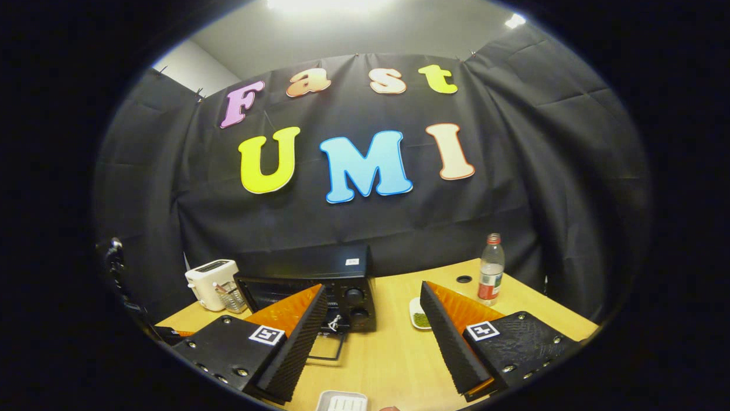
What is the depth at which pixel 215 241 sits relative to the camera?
694mm

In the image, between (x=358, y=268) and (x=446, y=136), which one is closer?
(x=358, y=268)

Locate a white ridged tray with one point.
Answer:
[341,404]

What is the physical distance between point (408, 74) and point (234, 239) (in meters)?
1.224

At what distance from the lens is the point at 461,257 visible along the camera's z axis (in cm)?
66.3

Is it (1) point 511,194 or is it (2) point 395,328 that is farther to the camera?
(1) point 511,194

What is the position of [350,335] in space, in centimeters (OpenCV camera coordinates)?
(-3.6, 33.9, 33.6)

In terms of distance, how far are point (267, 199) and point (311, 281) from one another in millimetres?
512

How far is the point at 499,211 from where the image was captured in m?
0.652

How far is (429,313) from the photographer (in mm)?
105

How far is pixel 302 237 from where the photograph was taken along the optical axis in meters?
0.694

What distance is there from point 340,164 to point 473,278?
25.82 inches

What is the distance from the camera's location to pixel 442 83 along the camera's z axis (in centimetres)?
69.4

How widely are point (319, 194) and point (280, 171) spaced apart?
199 mm

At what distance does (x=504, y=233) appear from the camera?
645 mm

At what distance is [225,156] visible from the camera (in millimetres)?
695

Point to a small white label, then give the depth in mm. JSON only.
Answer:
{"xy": [348, 261], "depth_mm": 407}

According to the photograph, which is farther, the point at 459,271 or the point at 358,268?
the point at 459,271

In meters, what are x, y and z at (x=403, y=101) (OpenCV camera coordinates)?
(0.167, -0.520, 0.693)
